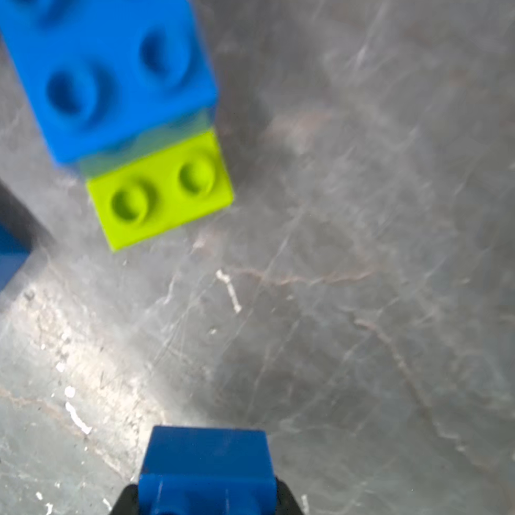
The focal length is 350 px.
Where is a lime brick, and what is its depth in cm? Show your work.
Pixel: (174, 186)
Edges: (99, 218), (223, 165)
Size in pixels = √((223 − 99)² + (218 − 165)²) = 135 px
Actual size ≈ 3.1 cm
Depth = focal length × actual size ÷ size in pixels = 350 × 3.1 ÷ 135 = 8.0 cm
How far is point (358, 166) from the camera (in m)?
0.117
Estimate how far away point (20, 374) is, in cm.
13.4
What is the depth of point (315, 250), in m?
0.121
